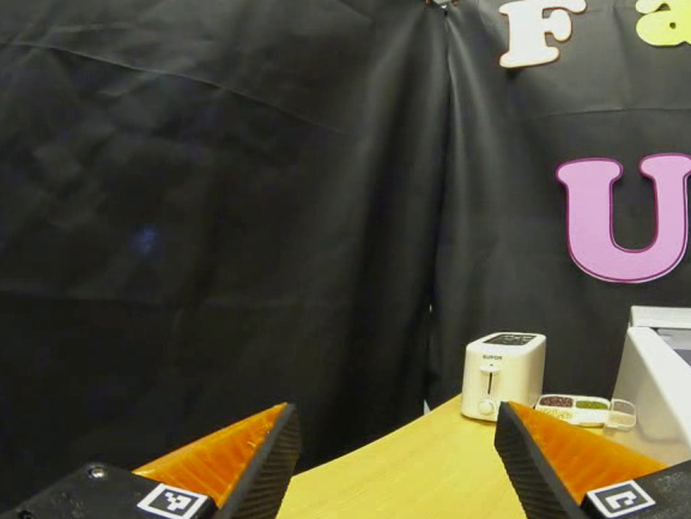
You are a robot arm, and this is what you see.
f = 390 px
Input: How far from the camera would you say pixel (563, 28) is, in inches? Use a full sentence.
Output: Pixel (563, 28) sits 28.3 in from the camera.
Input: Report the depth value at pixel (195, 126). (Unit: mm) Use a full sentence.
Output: The range from the camera to pixel (195, 126) is 507 mm.
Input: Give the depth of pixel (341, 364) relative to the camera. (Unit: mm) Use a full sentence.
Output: The distance from the camera to pixel (341, 364) is 697 mm.
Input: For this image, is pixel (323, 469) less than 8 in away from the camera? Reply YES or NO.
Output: NO.
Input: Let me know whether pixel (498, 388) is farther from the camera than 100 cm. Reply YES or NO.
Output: NO.
